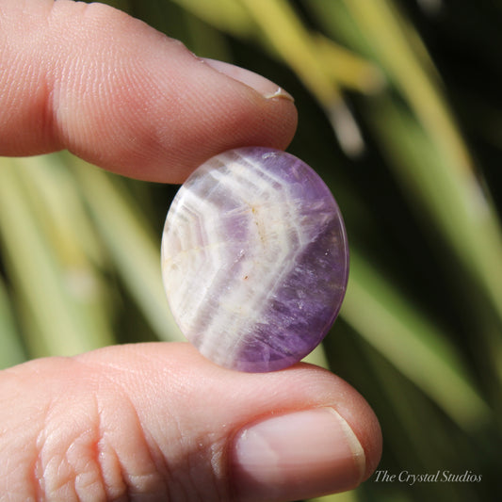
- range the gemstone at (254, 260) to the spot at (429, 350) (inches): 1.9
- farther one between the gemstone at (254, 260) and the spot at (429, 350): spot at (429, 350)
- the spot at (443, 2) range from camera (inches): 6.4
